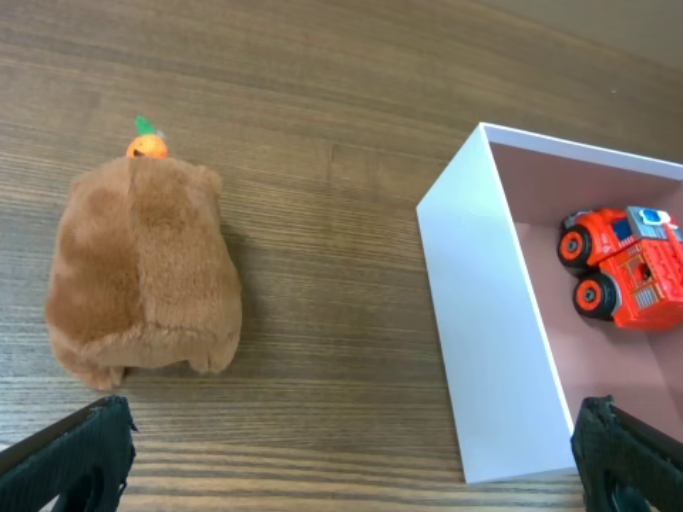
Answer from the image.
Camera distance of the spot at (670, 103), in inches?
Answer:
That's 22.2 in.
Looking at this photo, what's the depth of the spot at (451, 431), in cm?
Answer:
I'd estimate 26.8 cm.
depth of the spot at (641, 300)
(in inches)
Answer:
About 11.7 in.
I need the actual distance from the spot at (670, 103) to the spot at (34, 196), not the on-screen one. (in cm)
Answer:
I'd say 67.9 cm.
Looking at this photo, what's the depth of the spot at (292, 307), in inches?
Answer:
Somewhere near 10.9 in.
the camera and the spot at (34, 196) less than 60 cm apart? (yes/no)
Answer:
Yes.
